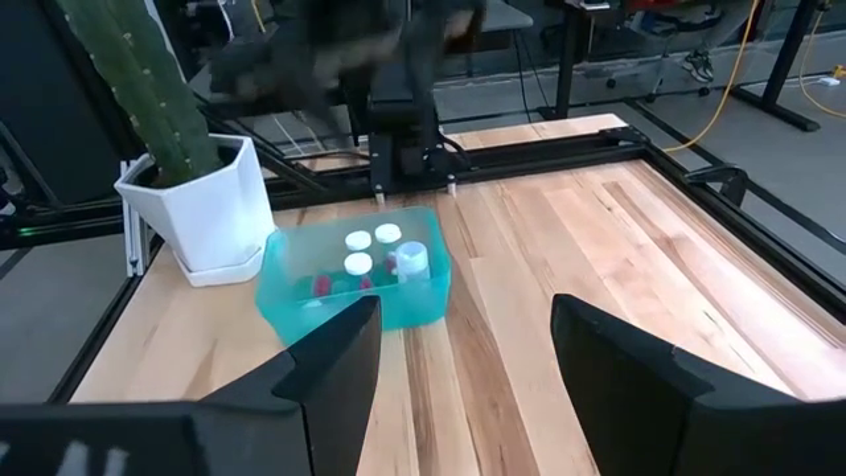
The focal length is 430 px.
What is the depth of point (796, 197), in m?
1.929
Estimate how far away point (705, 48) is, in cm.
284.3
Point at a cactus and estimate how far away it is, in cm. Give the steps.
Pixel: (115, 28)
Endpoints: (115, 97), (176, 64)
Apparent size = √((176 - 115)² + (97 - 64)²) = 69 px
True size ≈ 6.4 cm
Distance = focal length · true size / apparent size = 430 · 6.4 / 69 = 39.9 cm
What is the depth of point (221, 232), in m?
0.464
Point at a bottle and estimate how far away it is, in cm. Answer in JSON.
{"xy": [413, 253], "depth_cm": 42.7}
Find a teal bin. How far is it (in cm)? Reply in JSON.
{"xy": [307, 251], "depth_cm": 47.8}
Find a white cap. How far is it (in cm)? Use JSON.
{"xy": [357, 239], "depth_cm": 45.6}
